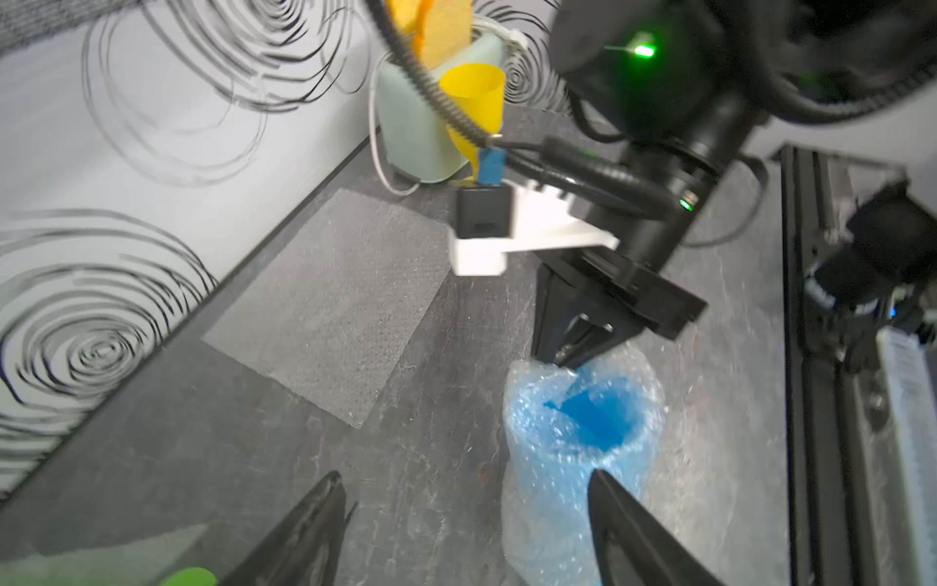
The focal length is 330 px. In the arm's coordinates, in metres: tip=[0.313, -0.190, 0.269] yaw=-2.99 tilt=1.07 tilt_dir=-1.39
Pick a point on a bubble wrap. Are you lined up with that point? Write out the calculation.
Bubble wrap: pixel (548, 442)
Spot straight below the gripper: (479, 518)
Offset right in the picture ≈ 0.043 m
Offset up in the picture ≈ 0.029 m
Picture right, in the arm's axes = (cos(yaw), sin(yaw)) = (cos(-2.99), sin(-2.99)) = (-0.989, -0.151)
Picture up, in the arm's axes = (-sin(yaw), cos(yaw)) = (0.151, -0.989)
Move = offset right × picture right + offset up × picture up = 0.043 × (-0.989, -0.151) + 0.029 × (0.151, -0.989) = (-0.038, -0.035) m
New position = tip + move = (0.313, -0.190) + (-0.038, -0.035) = (0.275, -0.225) m
Length of the move = √((-0.038)² + (-0.035)²) = 0.052 m
Lined up (within 0.02 m)? 0.052 ≥ 0.02, so no
